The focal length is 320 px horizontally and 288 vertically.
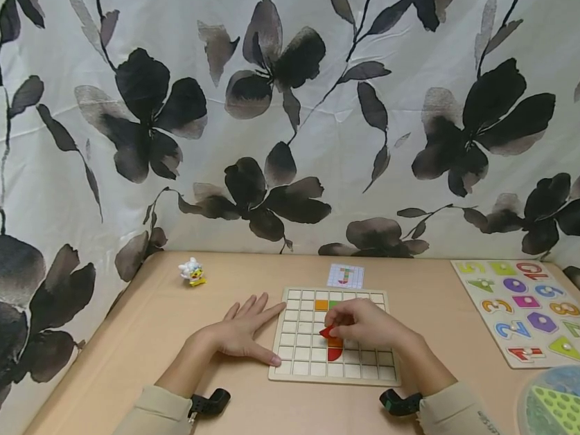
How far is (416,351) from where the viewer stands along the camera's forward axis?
44.3cm

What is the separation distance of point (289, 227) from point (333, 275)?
157 mm

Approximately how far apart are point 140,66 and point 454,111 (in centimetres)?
50.4

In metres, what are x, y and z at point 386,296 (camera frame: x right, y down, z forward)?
(0.207, 0.187, 0.671)

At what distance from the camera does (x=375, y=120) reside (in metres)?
0.54

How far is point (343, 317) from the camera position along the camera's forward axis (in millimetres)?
555

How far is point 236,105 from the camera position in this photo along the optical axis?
543 millimetres

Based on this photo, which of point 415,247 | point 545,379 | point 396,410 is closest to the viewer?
point 396,410

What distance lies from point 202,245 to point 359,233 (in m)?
0.38

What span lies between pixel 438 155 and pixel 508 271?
1.280ft

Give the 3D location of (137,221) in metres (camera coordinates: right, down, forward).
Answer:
(-0.295, 0.009, 0.654)

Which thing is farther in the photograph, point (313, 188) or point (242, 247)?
point (242, 247)

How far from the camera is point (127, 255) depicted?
2.124 ft

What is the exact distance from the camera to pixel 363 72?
49.8 cm

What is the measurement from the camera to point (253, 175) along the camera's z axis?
0.65m

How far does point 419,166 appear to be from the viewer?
59.1cm

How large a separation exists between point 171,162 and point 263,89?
0.891 ft

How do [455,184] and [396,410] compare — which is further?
[455,184]

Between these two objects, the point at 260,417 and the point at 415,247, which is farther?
the point at 415,247

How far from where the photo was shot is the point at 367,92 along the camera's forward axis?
51.4cm

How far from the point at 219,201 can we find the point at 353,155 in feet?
0.99

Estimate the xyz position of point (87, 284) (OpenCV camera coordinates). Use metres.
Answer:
(-0.320, 0.118, 0.534)

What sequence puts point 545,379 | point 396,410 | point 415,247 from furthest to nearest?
point 415,247, point 545,379, point 396,410
